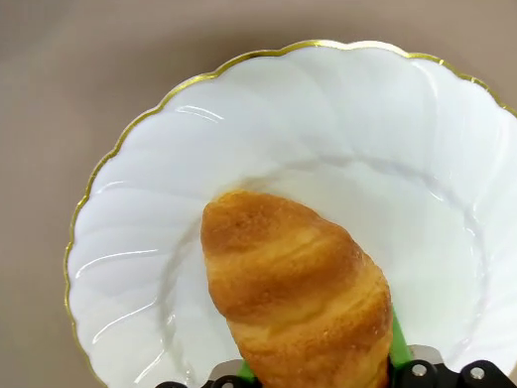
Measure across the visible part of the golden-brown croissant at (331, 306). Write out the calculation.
Actual size ≈ 5.3 cm
Endpoints: (239, 351), (386, 280)
Size in pixels = √((386 − 239)² + (351 − 280)²) = 163 px
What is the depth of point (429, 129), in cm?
11.1
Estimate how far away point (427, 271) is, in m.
0.141
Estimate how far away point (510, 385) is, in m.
0.087
